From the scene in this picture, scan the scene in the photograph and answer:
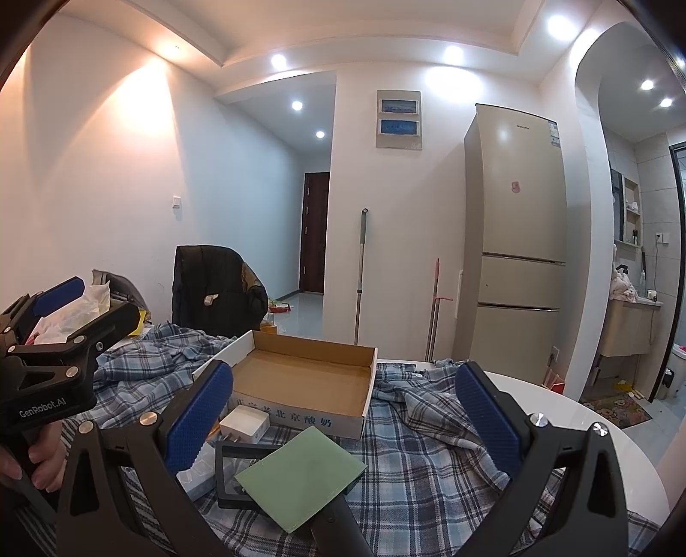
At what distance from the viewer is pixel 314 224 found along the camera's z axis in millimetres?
4510

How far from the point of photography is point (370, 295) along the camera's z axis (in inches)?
69.67

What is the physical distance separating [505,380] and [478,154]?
1.192 metres

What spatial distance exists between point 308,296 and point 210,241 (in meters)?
2.294

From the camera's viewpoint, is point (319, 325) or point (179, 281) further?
point (319, 325)

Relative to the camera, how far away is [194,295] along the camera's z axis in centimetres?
143.9

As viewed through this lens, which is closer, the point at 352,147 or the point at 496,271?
the point at 496,271

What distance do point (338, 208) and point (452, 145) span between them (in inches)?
36.57

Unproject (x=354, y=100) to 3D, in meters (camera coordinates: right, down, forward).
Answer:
(0.096, -1.382, 1.612)

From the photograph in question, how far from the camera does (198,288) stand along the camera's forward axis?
1.443 meters

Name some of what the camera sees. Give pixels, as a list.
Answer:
- bench (572, 411)

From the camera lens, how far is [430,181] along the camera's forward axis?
1588 millimetres

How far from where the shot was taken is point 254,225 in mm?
3122

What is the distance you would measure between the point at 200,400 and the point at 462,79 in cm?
229.3

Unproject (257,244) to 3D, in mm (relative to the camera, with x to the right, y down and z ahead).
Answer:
(-1073, -534, 3228)

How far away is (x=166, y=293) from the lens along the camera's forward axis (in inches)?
70.93

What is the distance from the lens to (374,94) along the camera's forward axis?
157.0 cm

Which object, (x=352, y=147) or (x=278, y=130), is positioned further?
(x=278, y=130)
